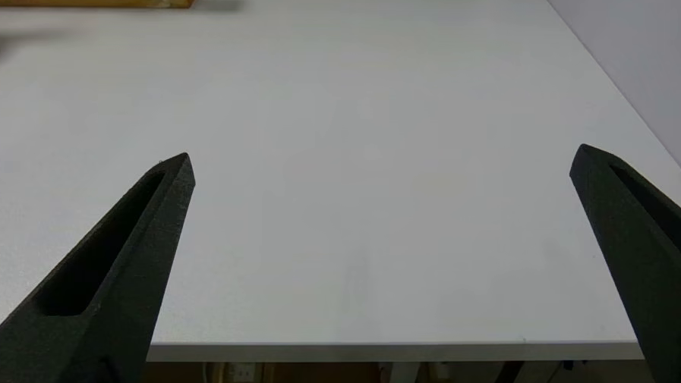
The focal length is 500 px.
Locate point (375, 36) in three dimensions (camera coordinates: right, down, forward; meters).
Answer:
(0.034, -0.150, 0.473)

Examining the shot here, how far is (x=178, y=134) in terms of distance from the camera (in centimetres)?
34.7

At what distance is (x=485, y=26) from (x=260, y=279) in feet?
1.23

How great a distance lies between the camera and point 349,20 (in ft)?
1.64

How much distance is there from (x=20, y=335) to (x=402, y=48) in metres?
0.42

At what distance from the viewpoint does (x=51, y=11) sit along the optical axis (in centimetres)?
49.9

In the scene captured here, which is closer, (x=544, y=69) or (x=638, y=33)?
(x=638, y=33)

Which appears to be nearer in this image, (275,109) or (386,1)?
(275,109)

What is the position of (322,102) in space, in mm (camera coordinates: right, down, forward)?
(-14, -69, 382)

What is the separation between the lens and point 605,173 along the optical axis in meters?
0.11

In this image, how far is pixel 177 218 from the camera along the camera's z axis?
0.12 meters

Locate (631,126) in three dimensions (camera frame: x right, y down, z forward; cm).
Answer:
(22.1, -5.0, 37.1)

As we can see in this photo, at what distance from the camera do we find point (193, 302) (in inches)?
9.59

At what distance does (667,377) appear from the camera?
88 mm

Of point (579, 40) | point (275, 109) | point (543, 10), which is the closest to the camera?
point (275, 109)

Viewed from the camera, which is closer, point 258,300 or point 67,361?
point 67,361

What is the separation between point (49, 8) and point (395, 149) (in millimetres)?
405

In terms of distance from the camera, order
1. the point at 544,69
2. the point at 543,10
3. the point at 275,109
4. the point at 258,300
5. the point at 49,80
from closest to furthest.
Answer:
1. the point at 258,300
2. the point at 275,109
3. the point at 49,80
4. the point at 544,69
5. the point at 543,10

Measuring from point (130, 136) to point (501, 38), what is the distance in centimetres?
35.0

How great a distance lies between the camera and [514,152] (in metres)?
0.34

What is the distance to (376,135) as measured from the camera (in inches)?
13.82

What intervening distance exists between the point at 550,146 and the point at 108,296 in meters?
0.33

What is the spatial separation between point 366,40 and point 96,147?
0.26 meters
